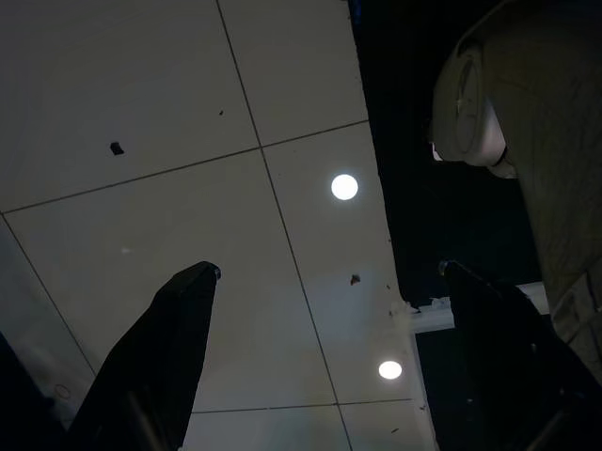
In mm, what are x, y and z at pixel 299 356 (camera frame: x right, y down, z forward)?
(-12, 302, 873)

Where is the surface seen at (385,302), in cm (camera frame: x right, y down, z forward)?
(16.4, 16.0, 78.7)

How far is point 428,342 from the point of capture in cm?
80.3

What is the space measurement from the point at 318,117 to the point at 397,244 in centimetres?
27.7

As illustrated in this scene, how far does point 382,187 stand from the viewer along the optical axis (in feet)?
2.28

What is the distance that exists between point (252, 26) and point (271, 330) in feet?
1.99

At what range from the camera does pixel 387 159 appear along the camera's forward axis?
67.1cm

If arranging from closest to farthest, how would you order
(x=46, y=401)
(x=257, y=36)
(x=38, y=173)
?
(x=257, y=36), (x=38, y=173), (x=46, y=401)

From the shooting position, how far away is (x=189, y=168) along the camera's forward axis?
2.482 feet

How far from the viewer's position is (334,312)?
81.7 cm

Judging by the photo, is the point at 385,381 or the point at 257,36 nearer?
the point at 257,36

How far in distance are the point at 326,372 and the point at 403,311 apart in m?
0.24

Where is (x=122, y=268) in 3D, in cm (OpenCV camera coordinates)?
(-41.1, 10.0, 86.6)

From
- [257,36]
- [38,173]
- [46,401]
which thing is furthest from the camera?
[46,401]

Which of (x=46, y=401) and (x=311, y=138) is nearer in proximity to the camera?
(x=311, y=138)

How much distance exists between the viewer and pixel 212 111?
703mm

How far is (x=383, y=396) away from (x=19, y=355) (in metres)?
0.96

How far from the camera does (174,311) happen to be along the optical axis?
0.08 metres

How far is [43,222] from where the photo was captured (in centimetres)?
86.2

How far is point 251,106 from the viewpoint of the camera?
0.69m

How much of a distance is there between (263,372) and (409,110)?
2.168ft

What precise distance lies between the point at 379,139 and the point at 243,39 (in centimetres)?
28.5

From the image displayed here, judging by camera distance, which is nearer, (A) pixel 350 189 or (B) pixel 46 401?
(A) pixel 350 189
